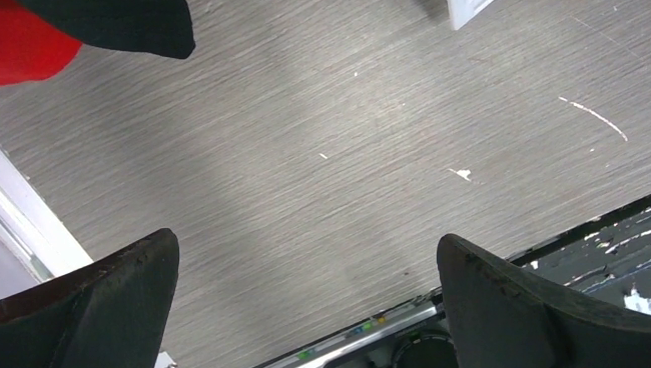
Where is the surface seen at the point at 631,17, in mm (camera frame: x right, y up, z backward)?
(236, 129, -338)

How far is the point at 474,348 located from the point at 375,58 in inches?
10.07

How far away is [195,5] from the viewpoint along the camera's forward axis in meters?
0.30

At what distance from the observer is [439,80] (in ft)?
1.12

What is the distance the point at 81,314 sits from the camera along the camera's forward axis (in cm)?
8.5

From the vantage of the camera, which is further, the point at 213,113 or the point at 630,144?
the point at 630,144

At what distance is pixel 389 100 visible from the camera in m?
0.34

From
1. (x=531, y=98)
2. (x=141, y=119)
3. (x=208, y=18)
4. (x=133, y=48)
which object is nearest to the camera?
(x=133, y=48)

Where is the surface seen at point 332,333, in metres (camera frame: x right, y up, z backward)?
(0.006, -0.147, -0.423)

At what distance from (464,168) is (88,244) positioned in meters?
0.33

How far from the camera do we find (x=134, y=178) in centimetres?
34.5

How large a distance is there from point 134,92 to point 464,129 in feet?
0.86

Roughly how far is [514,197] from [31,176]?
40.5cm

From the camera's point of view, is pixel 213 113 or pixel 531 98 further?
pixel 531 98

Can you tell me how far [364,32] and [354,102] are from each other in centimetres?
5.2

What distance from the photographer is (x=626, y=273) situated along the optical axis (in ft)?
1.40

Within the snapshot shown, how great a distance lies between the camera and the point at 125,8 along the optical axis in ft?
0.46

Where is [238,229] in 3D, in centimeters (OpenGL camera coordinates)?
(-7.5, -3.9, -37.1)

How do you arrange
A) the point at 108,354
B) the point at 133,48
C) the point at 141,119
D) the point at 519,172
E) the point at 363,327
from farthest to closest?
the point at 363,327 > the point at 519,172 > the point at 141,119 > the point at 133,48 > the point at 108,354

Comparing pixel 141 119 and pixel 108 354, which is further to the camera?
pixel 141 119

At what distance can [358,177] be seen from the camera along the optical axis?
0.36 m

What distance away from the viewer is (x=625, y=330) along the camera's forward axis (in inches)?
2.45

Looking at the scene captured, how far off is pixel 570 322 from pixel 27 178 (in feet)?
1.26
